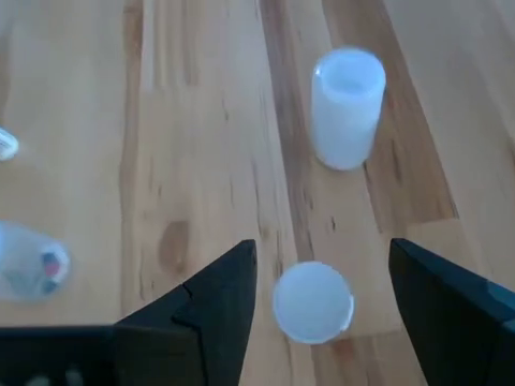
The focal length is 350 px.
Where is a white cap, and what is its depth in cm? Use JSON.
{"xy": [313, 305], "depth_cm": 11.3}
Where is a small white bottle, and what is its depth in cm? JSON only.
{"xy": [5, 262], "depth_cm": 14.8}
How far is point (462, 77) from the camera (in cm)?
21.7
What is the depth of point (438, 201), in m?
0.189
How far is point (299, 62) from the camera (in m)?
0.231
